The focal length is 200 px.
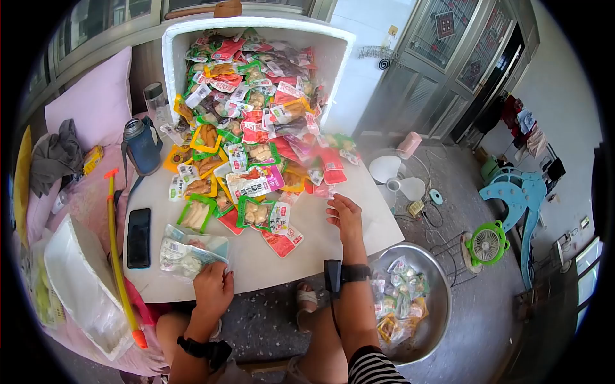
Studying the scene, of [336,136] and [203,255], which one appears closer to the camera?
[203,255]

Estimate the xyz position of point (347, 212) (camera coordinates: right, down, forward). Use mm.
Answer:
(87, 44, 431)

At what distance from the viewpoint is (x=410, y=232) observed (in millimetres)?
1184

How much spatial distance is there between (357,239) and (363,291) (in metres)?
0.114

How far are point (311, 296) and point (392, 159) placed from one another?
2.543ft

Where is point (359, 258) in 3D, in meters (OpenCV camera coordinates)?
(0.108, 0.139, 0.389)

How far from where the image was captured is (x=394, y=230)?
0.552m

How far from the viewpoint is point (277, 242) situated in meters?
0.448

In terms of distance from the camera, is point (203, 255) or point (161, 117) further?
point (161, 117)

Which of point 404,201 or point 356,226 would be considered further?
point 404,201

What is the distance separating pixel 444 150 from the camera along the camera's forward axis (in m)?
2.023

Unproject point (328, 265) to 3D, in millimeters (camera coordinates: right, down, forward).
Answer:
(41, 150, 381)

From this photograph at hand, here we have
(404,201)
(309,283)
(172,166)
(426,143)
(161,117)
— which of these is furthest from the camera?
(426,143)

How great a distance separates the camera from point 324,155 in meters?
0.585

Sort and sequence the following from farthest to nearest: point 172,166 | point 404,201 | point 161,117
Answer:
point 404,201
point 161,117
point 172,166

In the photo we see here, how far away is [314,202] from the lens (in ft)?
1.718

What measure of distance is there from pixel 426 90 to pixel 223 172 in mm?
1518

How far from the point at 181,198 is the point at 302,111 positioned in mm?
438

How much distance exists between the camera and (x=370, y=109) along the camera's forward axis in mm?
1213

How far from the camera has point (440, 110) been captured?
4.749 feet

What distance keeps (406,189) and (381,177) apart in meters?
0.155

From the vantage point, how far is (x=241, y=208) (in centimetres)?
44.0

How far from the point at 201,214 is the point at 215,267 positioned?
157 millimetres
